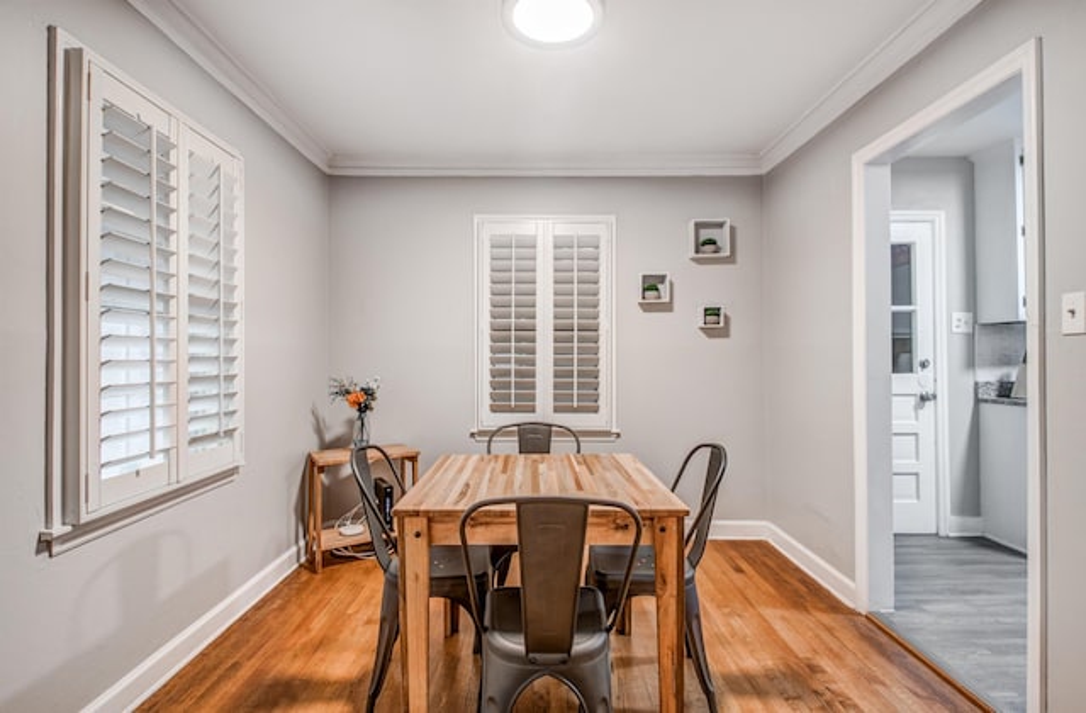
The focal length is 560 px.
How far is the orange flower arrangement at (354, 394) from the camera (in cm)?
357.4
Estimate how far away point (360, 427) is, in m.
3.675
